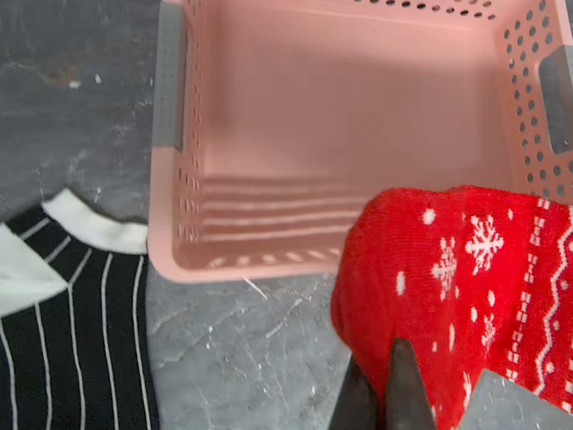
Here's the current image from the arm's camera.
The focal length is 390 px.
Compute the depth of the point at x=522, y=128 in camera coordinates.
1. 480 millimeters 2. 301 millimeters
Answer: 2
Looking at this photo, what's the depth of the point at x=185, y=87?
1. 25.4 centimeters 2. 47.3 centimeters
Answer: 1
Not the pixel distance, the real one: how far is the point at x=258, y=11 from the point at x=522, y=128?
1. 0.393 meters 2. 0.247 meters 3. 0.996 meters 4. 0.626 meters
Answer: 2
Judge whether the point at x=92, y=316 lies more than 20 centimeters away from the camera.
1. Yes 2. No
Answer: 1
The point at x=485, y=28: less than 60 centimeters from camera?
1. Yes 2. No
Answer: 1
